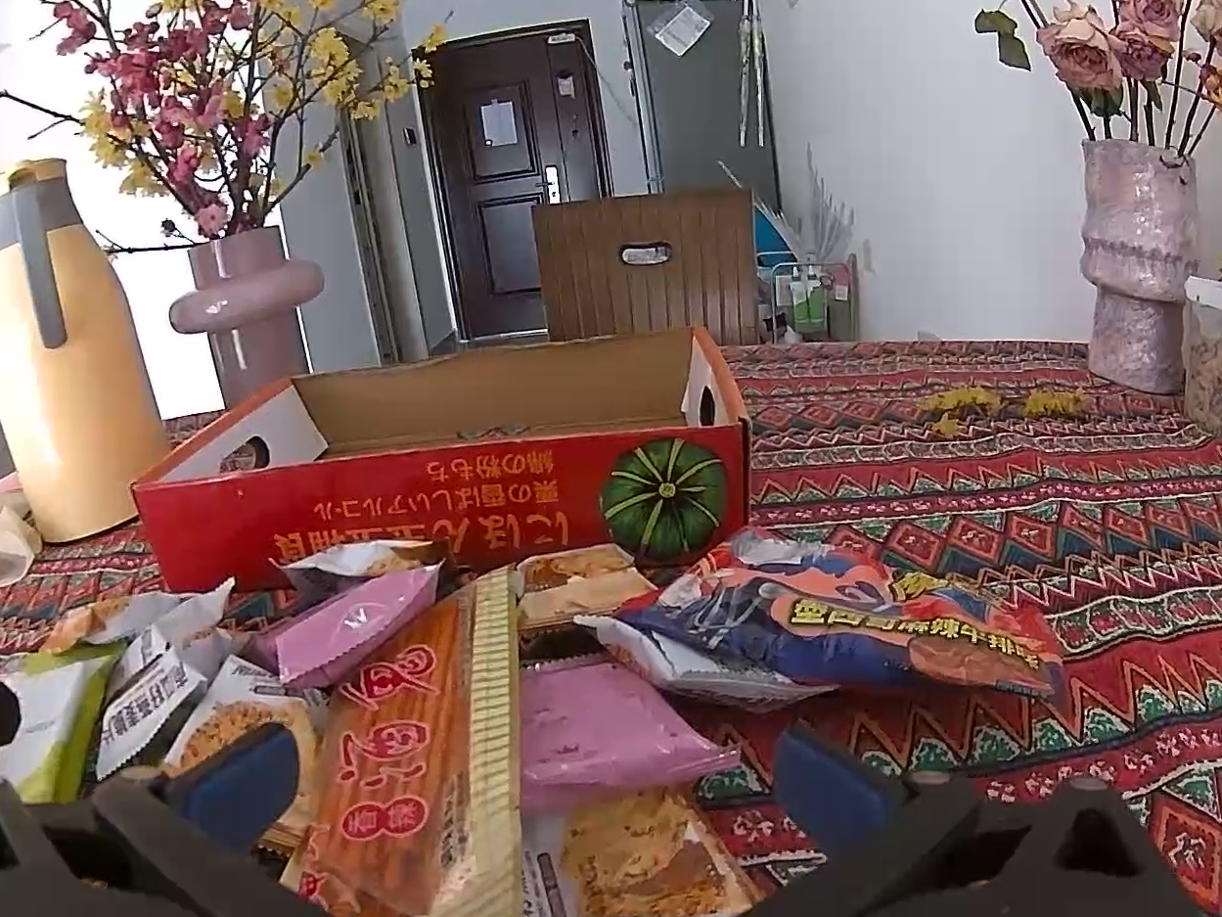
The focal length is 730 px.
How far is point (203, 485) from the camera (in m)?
0.346
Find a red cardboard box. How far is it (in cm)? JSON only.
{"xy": [512, 456], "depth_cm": 32.4}
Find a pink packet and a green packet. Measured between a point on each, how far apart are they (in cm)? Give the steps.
Pink packet: pixel (316, 650), depth ~ 24.5 cm
Green packet: pixel (60, 690), depth ~ 25.2 cm
Offset across the image ~ 12.3 cm
Depth offset = 25.2 - 24.5 = 0.7 cm
Distance = sqrt(offset across the image**2 + depth offset**2) = sqrt(12.3**2 + 0.7**2) = 12.3 cm
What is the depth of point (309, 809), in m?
0.197
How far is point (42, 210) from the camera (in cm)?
41.4
